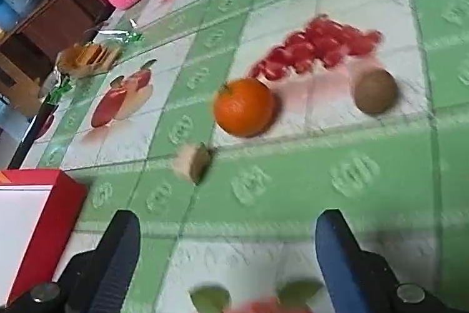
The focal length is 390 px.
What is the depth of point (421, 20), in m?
0.201
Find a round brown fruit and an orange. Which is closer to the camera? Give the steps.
Round brown fruit: at (373, 90), depth ≈ 17.4 cm
Orange: at (245, 107), depth ≈ 21.2 cm
Comparison: 17.4 < 21.2
Closer to the camera: round brown fruit
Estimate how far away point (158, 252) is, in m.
0.210
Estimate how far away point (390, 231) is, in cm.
14.3
